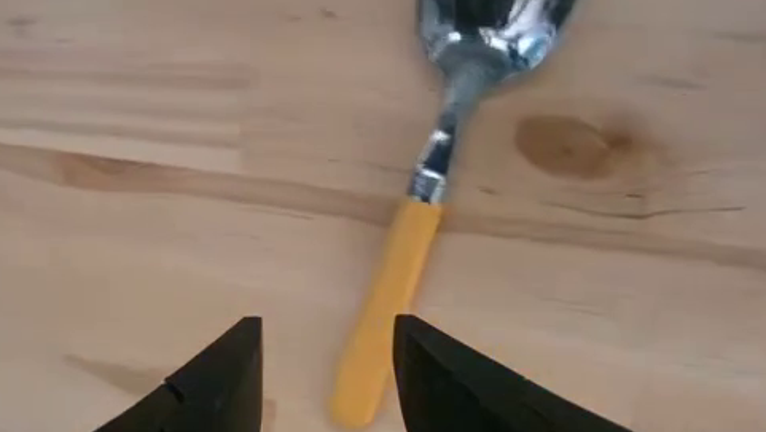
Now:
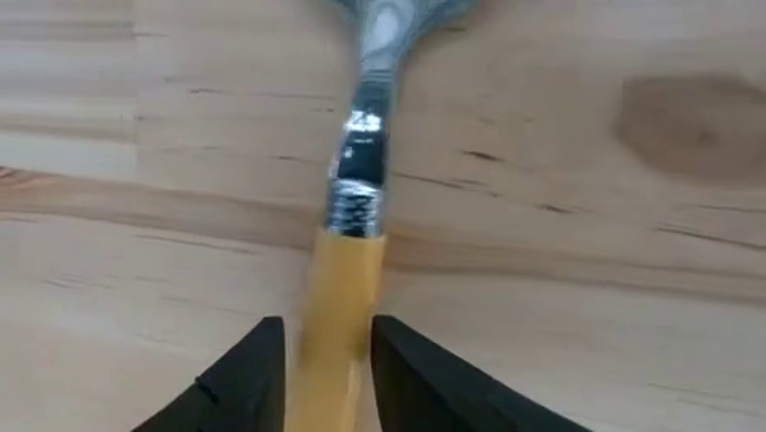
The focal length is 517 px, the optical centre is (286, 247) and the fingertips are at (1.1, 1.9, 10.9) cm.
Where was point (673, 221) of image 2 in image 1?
[552, 199]
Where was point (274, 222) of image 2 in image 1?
[331, 199]
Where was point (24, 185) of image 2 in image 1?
[161, 175]
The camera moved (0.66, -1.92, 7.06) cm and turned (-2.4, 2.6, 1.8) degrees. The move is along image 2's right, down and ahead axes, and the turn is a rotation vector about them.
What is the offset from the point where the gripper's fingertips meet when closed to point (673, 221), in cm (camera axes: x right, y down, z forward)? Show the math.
Match in image 1: (552, 199)
Lens distortion: small
With the camera's turn undone = (552, 199) rotated by (2.4, -2.6, -1.8) degrees = (522, 171)
Parallax in x = 522 − 673 = -151 px
Pixels from centre = 522 − 286 = 236 px
Depth = (focal length × move right − pixels from centre × move ahead) / parallax = (517 × 0.66 − 236 × 7.06) / (-151) = (341.22 − 1666.16) / (-151) = -1324.94 / (-151) = 8.8 cm
Right of the camera = (x − centre x) × depth / focal length = (673 − 286) × 8.8 / 517 = 6.6 cm
Down from the camera = (y − centre y) × depth / focal length = (221 − 247) × 8.8 / 517 = -0.4 cm
Offset = (right, down, depth) − fingertips = (6.6, -0.4, 8.8) − (1.1, 1.9, 10.9) = (5.5, -2.3, -2.1) cm
Would closing now pinch that exact spot? no
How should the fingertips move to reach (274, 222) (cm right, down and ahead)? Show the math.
Match in image 1: (331, 199)
Lens distortion: small
With the camera's turn undone = (331, 199) rotated by (2.4, -2.6, -1.8) degrees = (306, 176)
Parallax in y = 176 − 222 = -46 px
Pixels from centre = 176 − 247 = -71 px
Depth = (focal length × move down − pixels from centre × move ahead) / parallax = (517 × (-1.92) − (-71) × 7.06) / (-46) = (-992.64 − (-501.26)) / (-46) = -491.38 / (-46) = 10.7 cm
Right of the camera = (x − centre x) × depth / focal length = (274 − 286) × 10.7 / 517 = -0.2 cm
Down from the camera = (y − centre y) × depth / focal length = (222 − 247) × 10.7 / 517 = -0.5 cm
Offset = (right, down, depth) − fingertips = (-0.2, -0.5, 10.7) − (1.1, 1.9, 10.9) = (-1.3, -2.4, -0.2) cm
Would closing now pinch that exact spot? no
